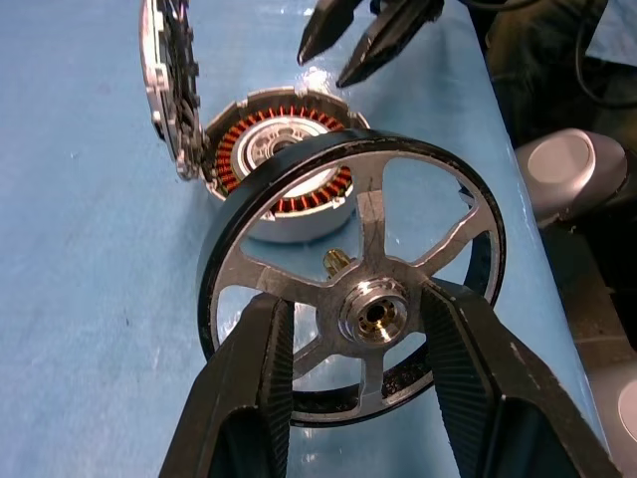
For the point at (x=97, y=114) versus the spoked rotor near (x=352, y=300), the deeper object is the point at (x=97, y=114).
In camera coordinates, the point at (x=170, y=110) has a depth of 14.1cm.
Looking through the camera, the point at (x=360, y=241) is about 9.4cm away.
